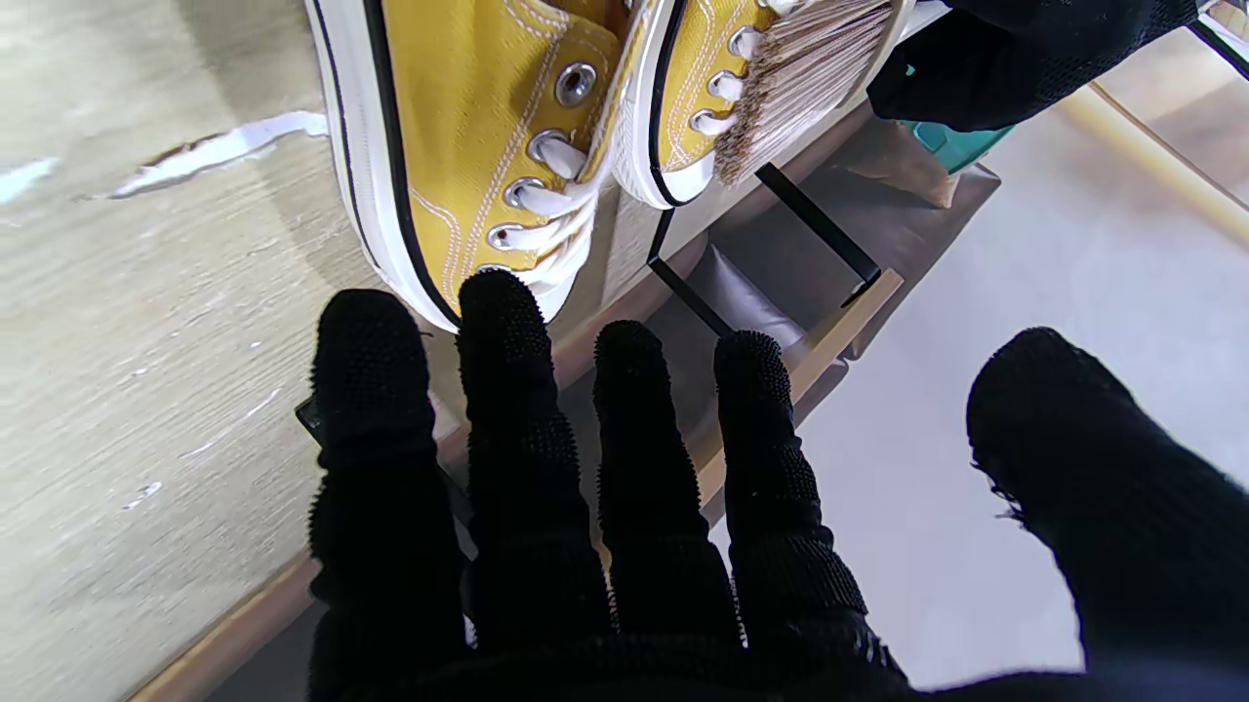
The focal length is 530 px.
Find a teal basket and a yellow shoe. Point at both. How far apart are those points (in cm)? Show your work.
Teal basket: at (956, 147), depth ≈ 40.3 cm
Yellow shoe: at (470, 86), depth ≈ 11.4 cm
Gap across the image ≈ 29.4 cm
Depth gap = 40.3 - 11.4 = 28.9 cm
Total distance = √(gap across the image² + depth gap²) = √(29.4² + 28.9²) = 41.2 cm
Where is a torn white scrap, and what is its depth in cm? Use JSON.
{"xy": [236, 144], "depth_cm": 13.3}
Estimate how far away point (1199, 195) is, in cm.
72.6
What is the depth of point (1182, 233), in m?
0.69
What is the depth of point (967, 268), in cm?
61.8
